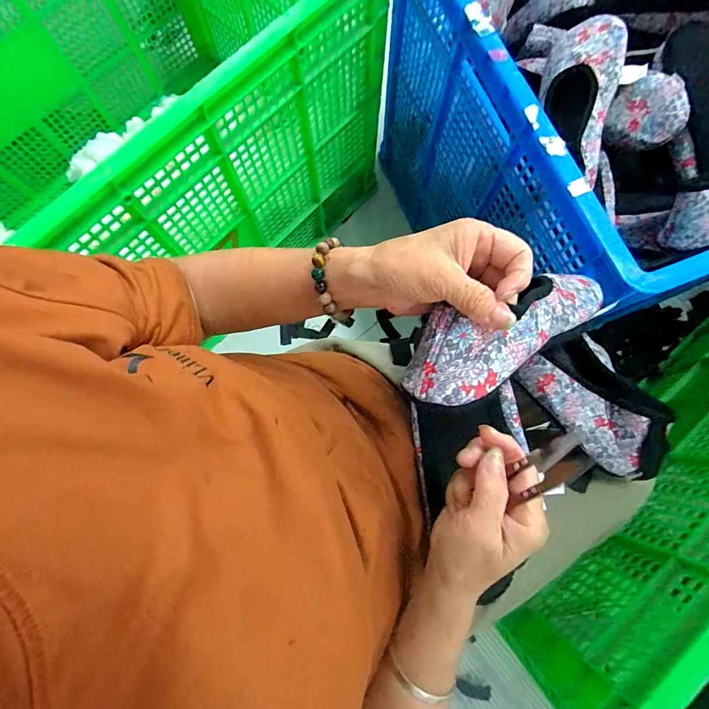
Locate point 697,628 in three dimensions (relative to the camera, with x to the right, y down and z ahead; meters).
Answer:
(0.323, 0.259, 0.368)

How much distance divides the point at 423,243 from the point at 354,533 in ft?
0.67

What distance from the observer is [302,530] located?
23.2 centimetres

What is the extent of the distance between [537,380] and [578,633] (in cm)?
31.3

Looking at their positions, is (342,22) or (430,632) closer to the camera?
(430,632)

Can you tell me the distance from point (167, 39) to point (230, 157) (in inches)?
28.78

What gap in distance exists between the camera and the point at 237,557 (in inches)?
8.25

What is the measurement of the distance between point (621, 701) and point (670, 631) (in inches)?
3.44

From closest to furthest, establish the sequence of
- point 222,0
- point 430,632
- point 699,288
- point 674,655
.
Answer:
point 430,632
point 674,655
point 222,0
point 699,288

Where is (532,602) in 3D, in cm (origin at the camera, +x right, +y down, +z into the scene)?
(26.4, 36.8, 57.9)

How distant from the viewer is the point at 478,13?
0.49 m

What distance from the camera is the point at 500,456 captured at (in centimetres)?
26.3

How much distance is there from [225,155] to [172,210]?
0.354 ft

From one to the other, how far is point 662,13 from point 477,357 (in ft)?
2.34

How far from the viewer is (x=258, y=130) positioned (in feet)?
1.86

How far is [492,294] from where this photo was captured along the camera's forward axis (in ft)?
0.82

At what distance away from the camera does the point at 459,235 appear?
0.26 m

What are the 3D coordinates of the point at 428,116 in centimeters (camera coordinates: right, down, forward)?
(13.8, -44.0, 72.3)

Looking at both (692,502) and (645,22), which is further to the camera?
(645,22)

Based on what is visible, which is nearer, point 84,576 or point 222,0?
point 84,576

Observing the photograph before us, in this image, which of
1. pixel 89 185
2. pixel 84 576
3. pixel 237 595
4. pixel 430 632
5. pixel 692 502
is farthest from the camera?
pixel 692 502

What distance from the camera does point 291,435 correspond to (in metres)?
0.24

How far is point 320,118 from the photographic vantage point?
26.13 inches
